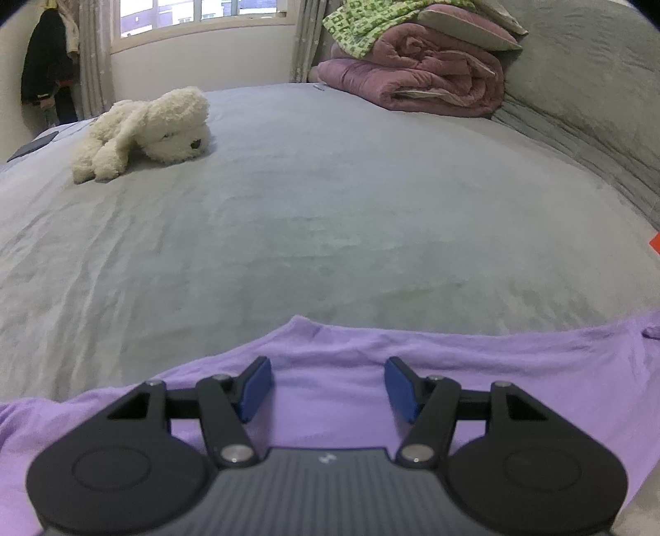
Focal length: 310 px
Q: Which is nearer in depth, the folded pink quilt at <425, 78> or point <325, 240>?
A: point <325, 240>
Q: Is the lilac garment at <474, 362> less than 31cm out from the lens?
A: yes
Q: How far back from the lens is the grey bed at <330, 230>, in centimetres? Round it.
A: approx. 27cm
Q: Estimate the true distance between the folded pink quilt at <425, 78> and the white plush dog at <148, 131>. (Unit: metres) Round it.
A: approx. 0.77m
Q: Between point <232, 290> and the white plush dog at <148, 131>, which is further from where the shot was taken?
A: the white plush dog at <148, 131>
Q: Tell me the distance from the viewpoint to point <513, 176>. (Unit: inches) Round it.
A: approx. 17in
